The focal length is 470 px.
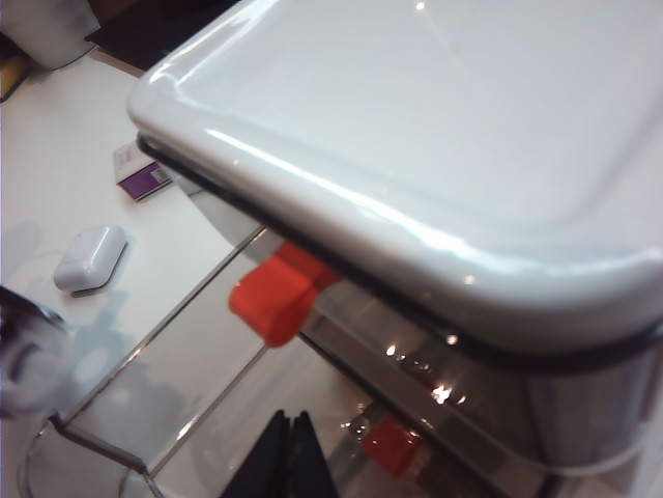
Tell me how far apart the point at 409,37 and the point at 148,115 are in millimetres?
63

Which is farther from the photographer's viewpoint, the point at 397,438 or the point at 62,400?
the point at 62,400

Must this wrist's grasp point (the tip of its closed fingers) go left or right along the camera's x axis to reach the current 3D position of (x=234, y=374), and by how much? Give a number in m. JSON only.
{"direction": "left", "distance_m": 0.047}

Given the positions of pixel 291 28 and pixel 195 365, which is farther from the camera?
pixel 195 365

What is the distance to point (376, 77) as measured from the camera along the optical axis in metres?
0.088

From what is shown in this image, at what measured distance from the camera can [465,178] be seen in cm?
6.3

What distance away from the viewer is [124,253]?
0.365m

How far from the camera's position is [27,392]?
23.5 cm

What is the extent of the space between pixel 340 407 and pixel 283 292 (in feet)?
0.457

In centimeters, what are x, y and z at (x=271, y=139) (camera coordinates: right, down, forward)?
(-1.2, -2.0, 8.7)

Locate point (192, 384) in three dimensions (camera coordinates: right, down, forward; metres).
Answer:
(-0.081, 0.076, 0.262)

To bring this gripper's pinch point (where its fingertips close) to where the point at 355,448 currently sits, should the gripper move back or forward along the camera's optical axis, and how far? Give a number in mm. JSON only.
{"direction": "forward", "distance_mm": 112}

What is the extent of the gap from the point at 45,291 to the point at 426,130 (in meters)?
0.388

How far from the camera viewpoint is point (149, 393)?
0.268 meters

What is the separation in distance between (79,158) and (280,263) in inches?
19.47

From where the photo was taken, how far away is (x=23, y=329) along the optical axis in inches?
9.59

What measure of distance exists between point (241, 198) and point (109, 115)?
1.798 ft

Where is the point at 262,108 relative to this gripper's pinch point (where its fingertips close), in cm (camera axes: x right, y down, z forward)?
(-0.6, -6.5, 0.0)

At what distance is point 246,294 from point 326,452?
136 mm

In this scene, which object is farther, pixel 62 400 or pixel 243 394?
pixel 62 400

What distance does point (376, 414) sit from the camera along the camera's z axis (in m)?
0.212

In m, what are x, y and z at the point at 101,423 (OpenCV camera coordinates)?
(-0.133, 0.099, 0.267)

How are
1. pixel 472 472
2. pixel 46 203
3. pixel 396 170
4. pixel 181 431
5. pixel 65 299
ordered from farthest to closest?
1. pixel 46 203
2. pixel 65 299
3. pixel 181 431
4. pixel 472 472
5. pixel 396 170

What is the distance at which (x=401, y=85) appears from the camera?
8.3 centimetres

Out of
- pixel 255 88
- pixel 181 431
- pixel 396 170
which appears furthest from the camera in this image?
pixel 181 431

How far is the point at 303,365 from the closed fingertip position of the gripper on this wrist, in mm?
151

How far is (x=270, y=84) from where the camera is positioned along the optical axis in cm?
10.1
